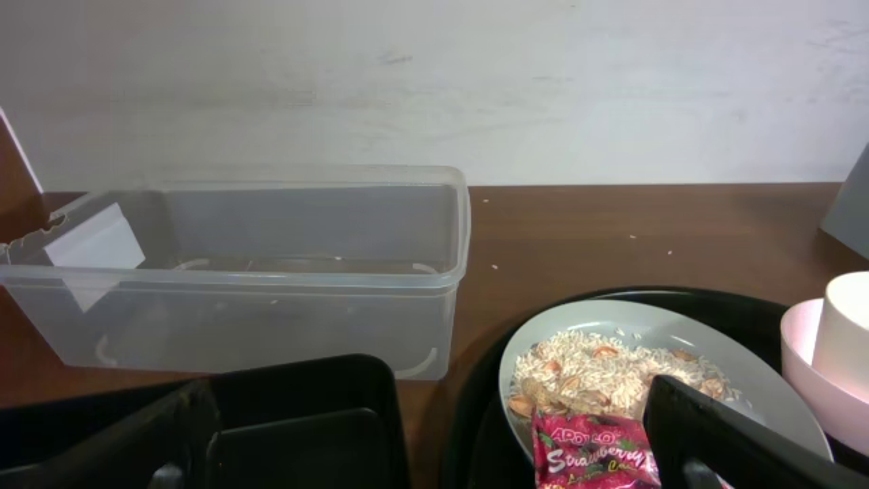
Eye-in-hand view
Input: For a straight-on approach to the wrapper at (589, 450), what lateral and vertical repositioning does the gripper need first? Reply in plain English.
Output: 8.3 centimetres right and 12.8 centimetres down in the tool frame.
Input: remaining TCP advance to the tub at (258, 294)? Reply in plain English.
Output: 15.6 centimetres more.
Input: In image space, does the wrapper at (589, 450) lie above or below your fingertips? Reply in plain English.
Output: The wrapper at (589, 450) appears below the fingertips in the photo.
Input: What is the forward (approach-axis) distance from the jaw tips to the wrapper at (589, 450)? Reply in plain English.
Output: 9.1 centimetres more.
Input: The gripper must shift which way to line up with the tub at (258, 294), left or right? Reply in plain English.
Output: I'd say left.
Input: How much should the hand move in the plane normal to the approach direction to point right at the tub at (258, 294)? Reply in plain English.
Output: To center the tub at (258, 294) on the tool axis, the gripper moves 10.7 centimetres left and 7.2 centimetres down.
